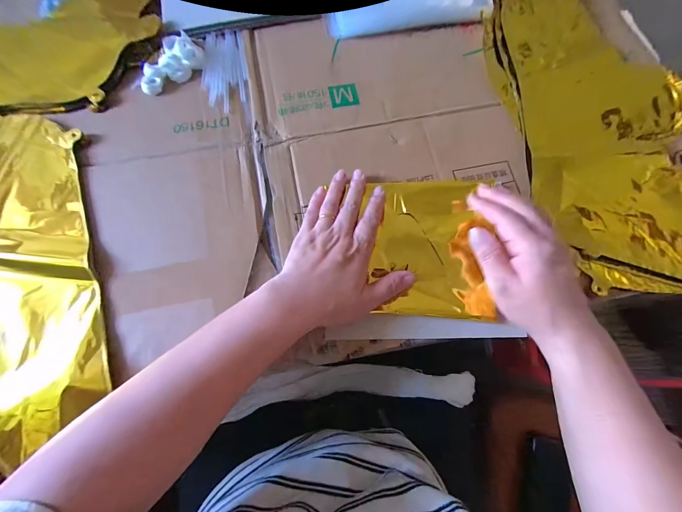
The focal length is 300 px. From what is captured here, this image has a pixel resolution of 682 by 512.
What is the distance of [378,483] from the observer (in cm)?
30.9

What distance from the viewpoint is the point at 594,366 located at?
230mm

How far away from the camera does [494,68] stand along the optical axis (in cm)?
37.5

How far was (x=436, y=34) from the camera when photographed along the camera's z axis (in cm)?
39.3

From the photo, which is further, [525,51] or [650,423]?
[525,51]

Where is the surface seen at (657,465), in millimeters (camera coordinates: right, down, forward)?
(222, 147, 210)

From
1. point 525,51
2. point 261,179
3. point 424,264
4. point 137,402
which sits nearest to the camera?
point 137,402

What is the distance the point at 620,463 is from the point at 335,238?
0.908 ft

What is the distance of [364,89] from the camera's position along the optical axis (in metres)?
0.365

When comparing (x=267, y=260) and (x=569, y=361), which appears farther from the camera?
(x=267, y=260)

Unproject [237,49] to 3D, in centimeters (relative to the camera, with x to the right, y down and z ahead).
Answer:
(-13.3, -26.6, 38.5)

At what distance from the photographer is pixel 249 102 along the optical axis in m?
0.363

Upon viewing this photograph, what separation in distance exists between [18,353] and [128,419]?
17.8 centimetres

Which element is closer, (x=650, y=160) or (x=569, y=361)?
(x=569, y=361)

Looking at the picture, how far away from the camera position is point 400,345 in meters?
0.286

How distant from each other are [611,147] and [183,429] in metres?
0.512

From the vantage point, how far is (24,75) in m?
0.368

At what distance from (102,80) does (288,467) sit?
494mm

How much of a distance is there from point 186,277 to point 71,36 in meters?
0.366

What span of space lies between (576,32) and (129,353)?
0.642 metres

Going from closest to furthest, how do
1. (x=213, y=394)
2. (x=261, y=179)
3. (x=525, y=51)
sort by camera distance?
(x=213, y=394)
(x=261, y=179)
(x=525, y=51)

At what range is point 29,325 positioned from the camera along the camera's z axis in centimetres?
30.0

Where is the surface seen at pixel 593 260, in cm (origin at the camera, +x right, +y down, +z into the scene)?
(25.6, 0.4, 30.3)
